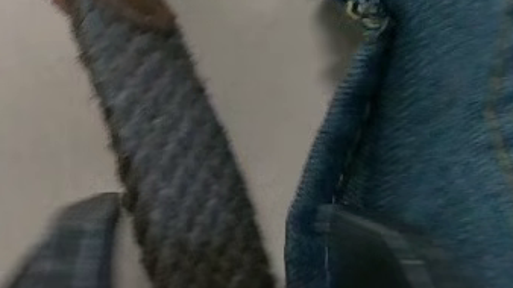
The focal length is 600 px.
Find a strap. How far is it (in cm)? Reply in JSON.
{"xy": [205, 259], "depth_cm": 8.7}
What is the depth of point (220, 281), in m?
0.087
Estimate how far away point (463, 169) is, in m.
0.103
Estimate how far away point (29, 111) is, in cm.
11.9
